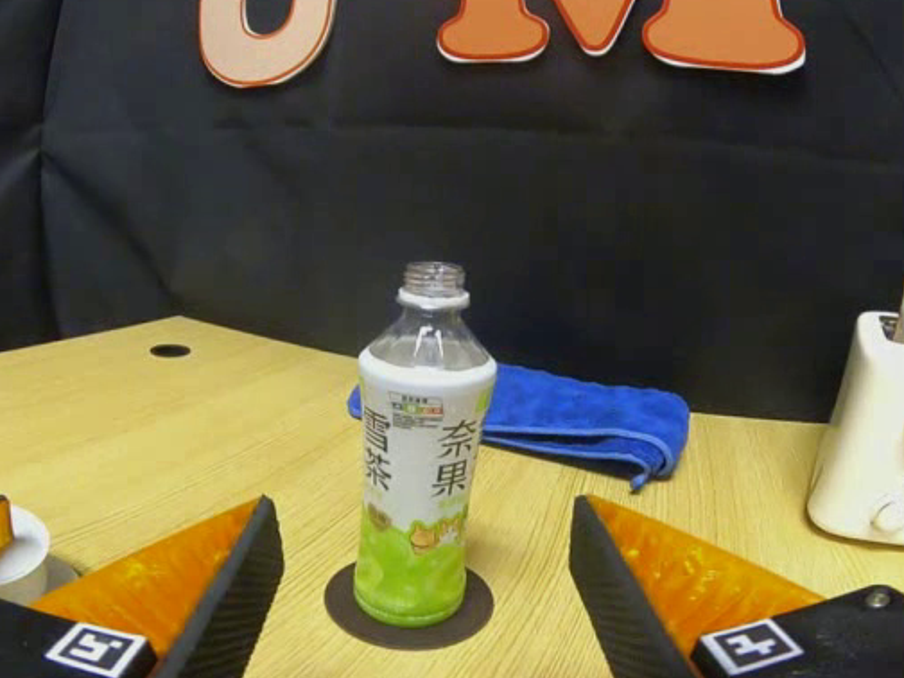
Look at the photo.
(1) Would the bottle make it through a 2 centimeters-wide passage?
Solution: no
(2) Range to the bottle, in centimetres?
Solution: about 20.9 centimeters
